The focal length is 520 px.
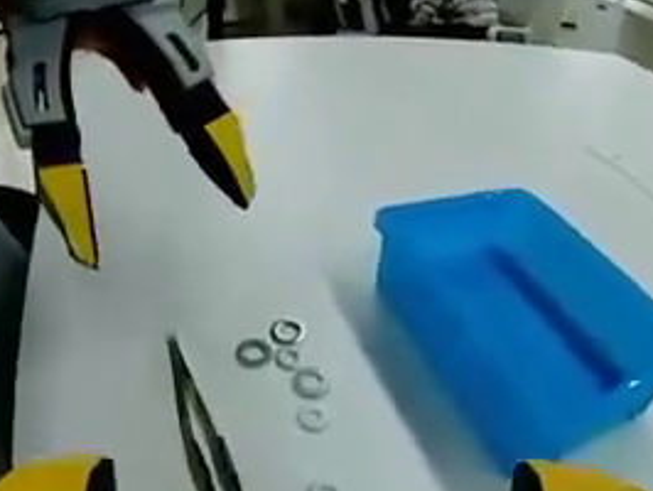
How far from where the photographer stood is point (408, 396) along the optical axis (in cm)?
25.7

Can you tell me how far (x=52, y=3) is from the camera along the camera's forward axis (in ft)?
0.670

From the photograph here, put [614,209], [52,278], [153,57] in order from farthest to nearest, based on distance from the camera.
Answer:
[614,209], [52,278], [153,57]

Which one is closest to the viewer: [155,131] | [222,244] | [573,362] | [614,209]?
[573,362]

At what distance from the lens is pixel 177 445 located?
0.724 feet

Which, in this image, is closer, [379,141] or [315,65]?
[379,141]

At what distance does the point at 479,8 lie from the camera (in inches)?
77.98

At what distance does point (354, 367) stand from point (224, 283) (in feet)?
0.326

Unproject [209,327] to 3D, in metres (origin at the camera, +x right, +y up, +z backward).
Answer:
(-0.065, -0.046, -0.285)

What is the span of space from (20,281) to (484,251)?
0.325 m

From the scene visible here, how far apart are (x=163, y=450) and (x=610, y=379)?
0.246 meters

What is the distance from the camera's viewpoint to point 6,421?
25.5 cm

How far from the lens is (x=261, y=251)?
345 mm

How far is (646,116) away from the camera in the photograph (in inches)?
27.69

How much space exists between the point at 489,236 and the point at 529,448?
177 millimetres

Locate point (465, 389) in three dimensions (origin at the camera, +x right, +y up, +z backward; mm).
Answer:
(68, -70, -241)

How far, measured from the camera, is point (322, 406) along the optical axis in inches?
9.79

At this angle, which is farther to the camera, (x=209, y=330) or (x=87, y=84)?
(x=87, y=84)

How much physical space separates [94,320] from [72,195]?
0.094m

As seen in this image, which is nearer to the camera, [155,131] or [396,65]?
[155,131]

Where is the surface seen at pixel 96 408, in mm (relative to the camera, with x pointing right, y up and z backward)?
(-113, -81, -230)

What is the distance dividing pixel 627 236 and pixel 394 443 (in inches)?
11.91

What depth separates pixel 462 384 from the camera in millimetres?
242
